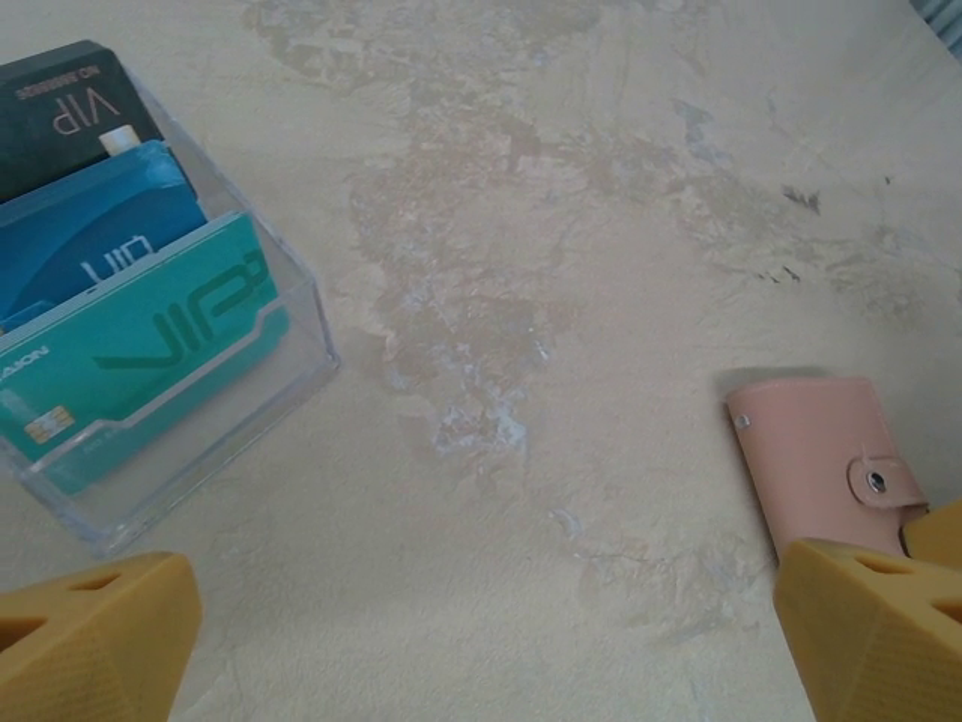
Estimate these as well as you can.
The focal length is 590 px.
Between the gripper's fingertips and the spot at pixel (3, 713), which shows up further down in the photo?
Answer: the spot at pixel (3, 713)
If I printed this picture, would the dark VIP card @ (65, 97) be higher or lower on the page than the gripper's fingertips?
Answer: higher
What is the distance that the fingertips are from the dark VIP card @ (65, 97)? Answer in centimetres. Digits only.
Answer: 19.6
